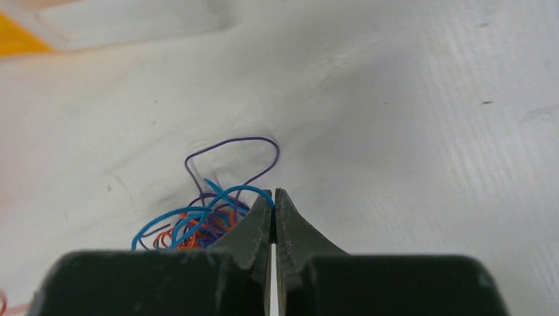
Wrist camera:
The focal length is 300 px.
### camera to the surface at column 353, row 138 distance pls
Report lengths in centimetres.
18.5 centimetres

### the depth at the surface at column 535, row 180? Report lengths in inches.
6.3 inches

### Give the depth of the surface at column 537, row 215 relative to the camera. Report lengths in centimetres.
16.5 centimetres

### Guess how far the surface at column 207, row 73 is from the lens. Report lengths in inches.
8.0 inches

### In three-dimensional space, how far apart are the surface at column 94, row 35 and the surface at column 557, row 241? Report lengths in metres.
0.299 metres

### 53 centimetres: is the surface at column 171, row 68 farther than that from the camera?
No

